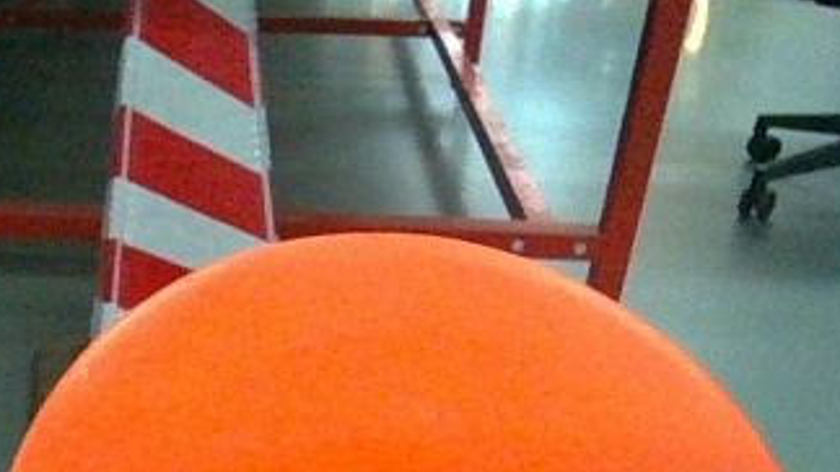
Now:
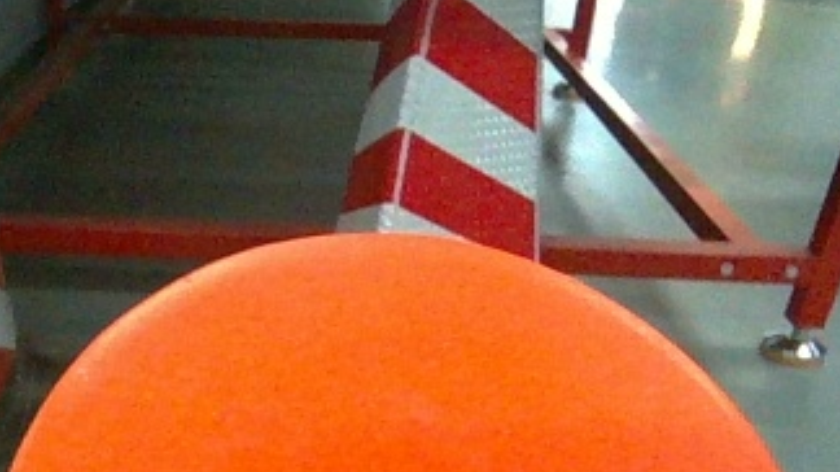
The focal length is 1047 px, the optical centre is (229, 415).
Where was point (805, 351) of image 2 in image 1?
hidden
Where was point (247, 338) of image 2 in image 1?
moved
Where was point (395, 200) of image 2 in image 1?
[123, 175]
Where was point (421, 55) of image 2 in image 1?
[134, 36]
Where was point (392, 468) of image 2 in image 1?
moved
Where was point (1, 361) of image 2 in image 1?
out of view
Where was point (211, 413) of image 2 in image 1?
moved
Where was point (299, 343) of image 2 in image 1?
moved
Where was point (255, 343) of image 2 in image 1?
moved
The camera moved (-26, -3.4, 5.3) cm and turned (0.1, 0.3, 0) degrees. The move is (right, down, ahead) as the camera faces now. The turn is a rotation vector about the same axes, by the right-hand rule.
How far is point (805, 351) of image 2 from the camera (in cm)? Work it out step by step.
Same point in image 1: hidden, so can't triangulate
Depth by eye ≈ 136.0 cm
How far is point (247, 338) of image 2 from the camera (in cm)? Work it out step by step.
Same point in image 1: it moved, so can't triangulate
Depth by eye ≈ 6.5 cm
